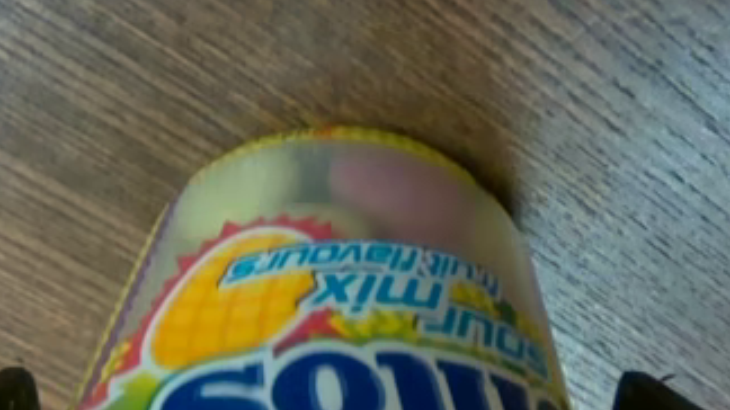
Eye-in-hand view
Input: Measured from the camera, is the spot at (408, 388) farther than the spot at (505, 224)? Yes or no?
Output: No
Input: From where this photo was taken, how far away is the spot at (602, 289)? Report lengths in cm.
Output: 12.1 cm
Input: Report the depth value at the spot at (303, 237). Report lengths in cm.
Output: 8.2 cm
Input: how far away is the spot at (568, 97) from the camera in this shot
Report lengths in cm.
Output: 10.2 cm
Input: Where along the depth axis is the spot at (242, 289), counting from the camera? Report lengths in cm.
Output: 7.7 cm
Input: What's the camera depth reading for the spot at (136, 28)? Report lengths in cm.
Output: 9.6 cm
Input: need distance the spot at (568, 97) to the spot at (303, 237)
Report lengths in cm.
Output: 4.4 cm
